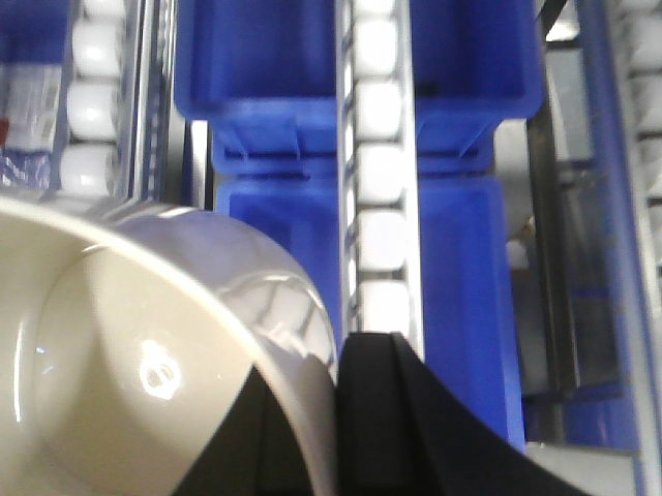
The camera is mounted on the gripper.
What's the distance to the surface at (191,68) from the camera position?
a: 49.5 cm b: 26.1 cm
Answer: a
Say how far the surface at (288,408) is from the surface at (42,122).
a: 82.9 cm b: 168.1 cm c: 40.9 cm
Answer: a
Of the surface at (42,122) and the surface at (308,179), which sits deeper in the scene?
a: the surface at (42,122) b: the surface at (308,179)
Answer: a
Need to know the nearer one: the surface at (146,346) or the surface at (147,96).
a: the surface at (146,346) b: the surface at (147,96)
Answer: a
Does the surface at (288,408) lie farther from the camera than the surface at (176,317)?
a: Yes b: No
Answer: b
If you stretched a string from the surface at (147,96) straight to the surface at (146,346), how long would it be?
a: 9.0 cm b: 2.5 cm c: 4.8 cm d: 17.0 cm
Answer: d
